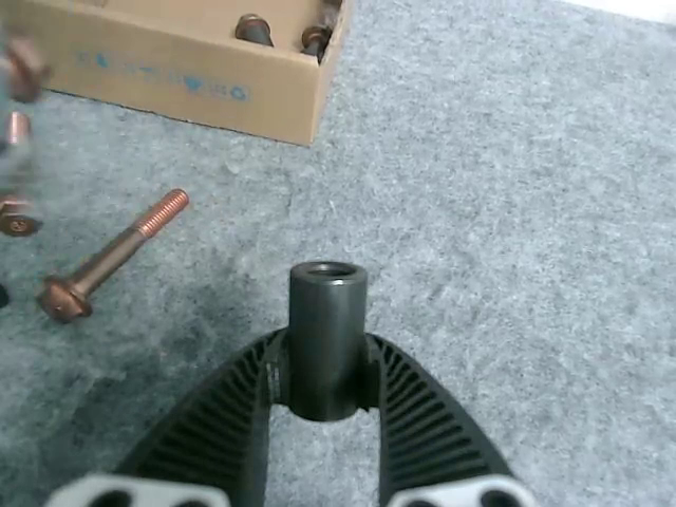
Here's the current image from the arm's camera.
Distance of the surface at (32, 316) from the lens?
18.2 cm
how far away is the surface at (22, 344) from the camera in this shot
17.5 cm
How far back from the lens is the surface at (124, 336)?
18.2 cm
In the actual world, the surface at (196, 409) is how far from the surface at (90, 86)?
21.6 cm
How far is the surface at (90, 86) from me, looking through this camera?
24.3 cm
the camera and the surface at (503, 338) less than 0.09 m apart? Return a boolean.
false
